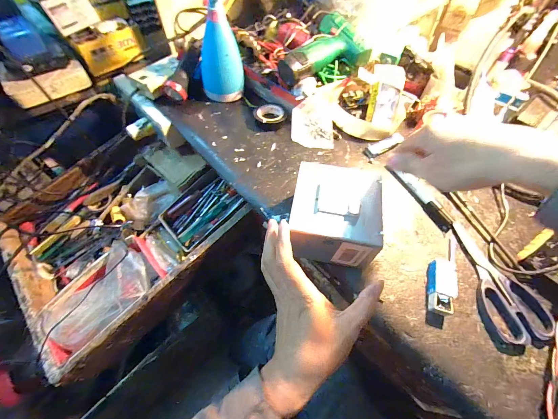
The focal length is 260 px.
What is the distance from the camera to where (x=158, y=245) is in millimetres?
517

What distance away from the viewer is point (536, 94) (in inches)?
19.63

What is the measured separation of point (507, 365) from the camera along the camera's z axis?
0.974ft

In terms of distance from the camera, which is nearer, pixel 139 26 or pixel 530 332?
pixel 530 332

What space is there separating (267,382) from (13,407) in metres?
0.688

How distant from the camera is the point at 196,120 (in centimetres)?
50.6

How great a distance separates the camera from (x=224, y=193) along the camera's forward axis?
55.0cm

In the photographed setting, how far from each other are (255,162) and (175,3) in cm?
40.9

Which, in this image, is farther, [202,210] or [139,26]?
[139,26]

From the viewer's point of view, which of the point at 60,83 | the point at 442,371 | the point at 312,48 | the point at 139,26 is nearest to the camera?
the point at 442,371

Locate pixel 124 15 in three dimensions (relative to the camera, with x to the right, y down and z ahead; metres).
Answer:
(-0.342, -0.429, 0.577)

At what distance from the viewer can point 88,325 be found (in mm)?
461

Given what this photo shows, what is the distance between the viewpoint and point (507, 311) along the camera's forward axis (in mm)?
322

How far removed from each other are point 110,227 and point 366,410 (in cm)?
56.5

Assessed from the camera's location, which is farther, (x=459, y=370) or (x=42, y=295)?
(x=42, y=295)

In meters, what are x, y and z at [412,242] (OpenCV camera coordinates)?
(0.197, 0.048, 0.383)

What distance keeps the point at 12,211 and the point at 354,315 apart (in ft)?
2.382

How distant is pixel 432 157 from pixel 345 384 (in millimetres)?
401

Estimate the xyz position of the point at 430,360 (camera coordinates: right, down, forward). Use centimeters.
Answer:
(17.5, 17.4, 30.1)

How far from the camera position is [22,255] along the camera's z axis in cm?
53.3

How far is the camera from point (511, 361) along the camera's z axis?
30.0 cm

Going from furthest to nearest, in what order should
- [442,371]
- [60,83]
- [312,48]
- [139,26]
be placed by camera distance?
1. [139,26]
2. [60,83]
3. [312,48]
4. [442,371]

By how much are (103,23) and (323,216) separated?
2.058ft
